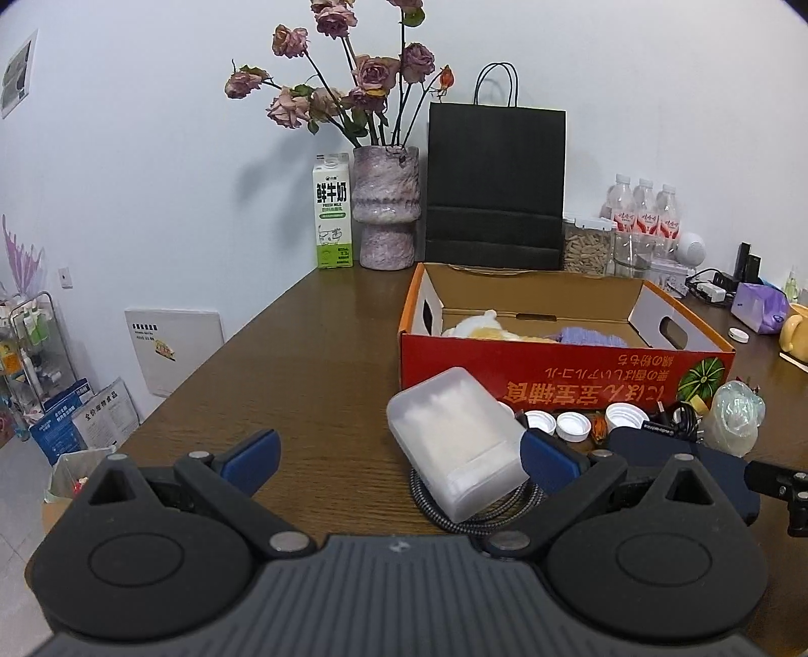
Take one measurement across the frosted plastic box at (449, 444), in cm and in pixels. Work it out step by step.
Physical size: about 6.6 cm
Edge pixels: (414, 468), (505, 409)
Size in pixels = sqrt((505 - 414)^2 + (468 - 409)^2) = 108 px
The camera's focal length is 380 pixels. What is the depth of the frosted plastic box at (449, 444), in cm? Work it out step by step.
Depth = focal length * physical size / size in pixels = 380 * 6.6 / 108 = 23.2 cm
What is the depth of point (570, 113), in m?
0.64
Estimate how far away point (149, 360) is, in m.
1.10
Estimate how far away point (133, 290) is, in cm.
100.3
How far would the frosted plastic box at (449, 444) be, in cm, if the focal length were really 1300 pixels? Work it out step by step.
Depth = focal length * physical size / size in pixels = 1300 * 6.6 / 108 = 79.4 cm
